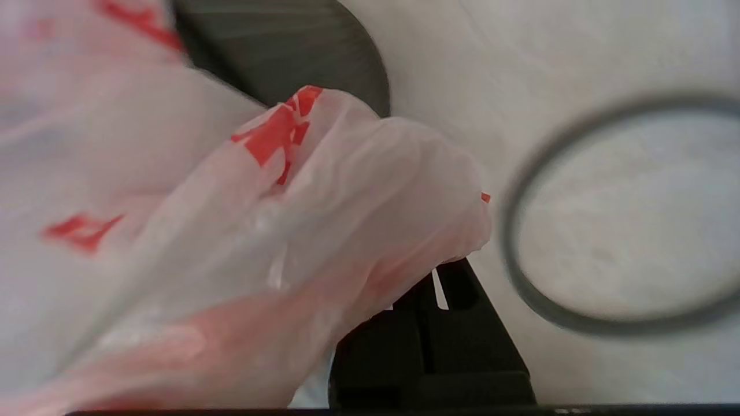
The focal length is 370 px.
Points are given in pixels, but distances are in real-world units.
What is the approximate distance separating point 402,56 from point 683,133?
23.2 centimetres

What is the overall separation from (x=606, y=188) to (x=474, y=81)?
153mm

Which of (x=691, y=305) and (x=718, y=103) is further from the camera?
(x=691, y=305)

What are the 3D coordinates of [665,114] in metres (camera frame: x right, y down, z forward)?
(0.229, -0.074, 0.286)

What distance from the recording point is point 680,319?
378mm

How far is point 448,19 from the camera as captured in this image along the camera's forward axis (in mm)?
278

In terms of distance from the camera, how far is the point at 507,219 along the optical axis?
355 millimetres

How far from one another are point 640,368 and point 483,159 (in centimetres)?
32.1

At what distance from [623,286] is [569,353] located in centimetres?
10.8

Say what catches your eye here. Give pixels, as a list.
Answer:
- new bag [277,132]

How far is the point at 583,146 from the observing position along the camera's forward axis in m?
0.309

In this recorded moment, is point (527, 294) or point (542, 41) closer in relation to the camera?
point (542, 41)

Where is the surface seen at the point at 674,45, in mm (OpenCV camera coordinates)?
(215, -116, 261)

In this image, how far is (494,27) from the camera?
275mm

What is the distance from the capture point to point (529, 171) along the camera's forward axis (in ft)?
1.073

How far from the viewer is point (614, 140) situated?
0.996 feet

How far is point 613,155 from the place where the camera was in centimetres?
31.0

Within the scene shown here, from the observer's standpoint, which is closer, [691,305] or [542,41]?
[542,41]
